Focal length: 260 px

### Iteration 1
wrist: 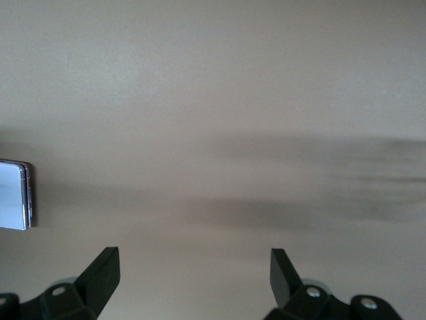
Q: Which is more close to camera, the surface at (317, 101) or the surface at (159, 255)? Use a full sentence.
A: Weighing the surface at (317, 101) against the surface at (159, 255) for camera distance, the nearer is the surface at (317, 101).

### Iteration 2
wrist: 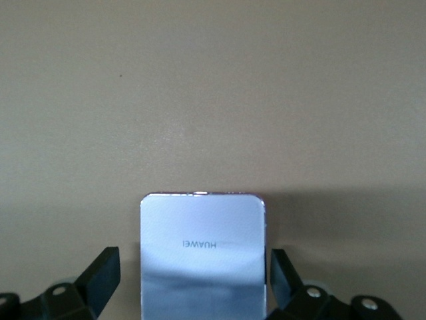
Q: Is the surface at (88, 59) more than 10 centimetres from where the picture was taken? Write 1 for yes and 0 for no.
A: 1

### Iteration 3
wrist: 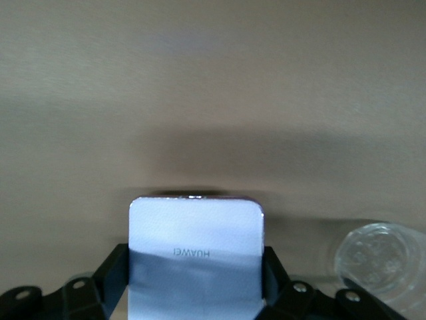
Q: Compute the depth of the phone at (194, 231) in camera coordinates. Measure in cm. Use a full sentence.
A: Looking through the camera, the phone at (194, 231) is about 13.5 centimetres away.

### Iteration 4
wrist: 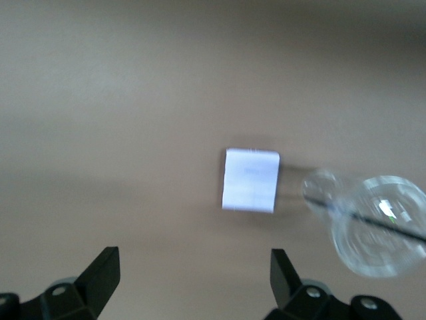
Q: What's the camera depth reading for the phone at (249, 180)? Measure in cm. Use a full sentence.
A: The z-distance from the camera to the phone at (249, 180) is 36.7 centimetres.
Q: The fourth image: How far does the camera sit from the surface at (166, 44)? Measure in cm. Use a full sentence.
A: Looking through the camera, the surface at (166, 44) is about 34.6 centimetres away.
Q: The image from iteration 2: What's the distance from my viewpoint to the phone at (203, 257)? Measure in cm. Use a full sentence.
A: The distance from the camera to the phone at (203, 257) is 14.6 centimetres.
